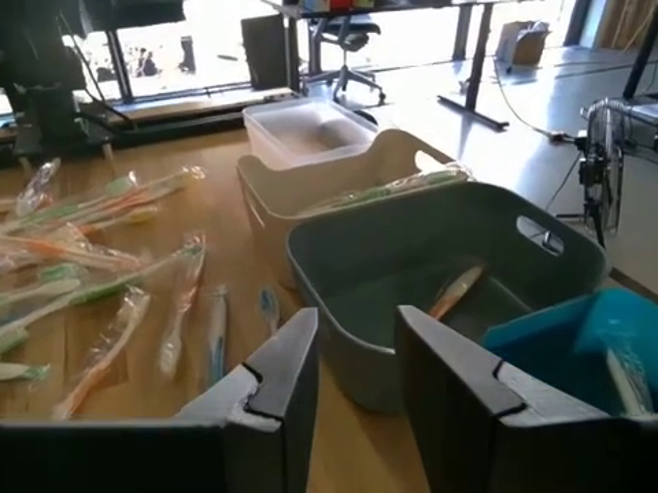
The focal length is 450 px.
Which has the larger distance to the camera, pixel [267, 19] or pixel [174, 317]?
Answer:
pixel [267, 19]
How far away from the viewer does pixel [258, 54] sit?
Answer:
339.0 cm
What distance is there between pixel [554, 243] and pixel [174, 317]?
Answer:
30.3 cm
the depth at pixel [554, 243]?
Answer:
34.6 cm
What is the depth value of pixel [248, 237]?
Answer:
46.2 cm
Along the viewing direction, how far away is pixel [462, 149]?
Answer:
274.2 cm
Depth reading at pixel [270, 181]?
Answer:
46.3 cm
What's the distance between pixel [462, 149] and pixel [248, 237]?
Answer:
252.1 cm
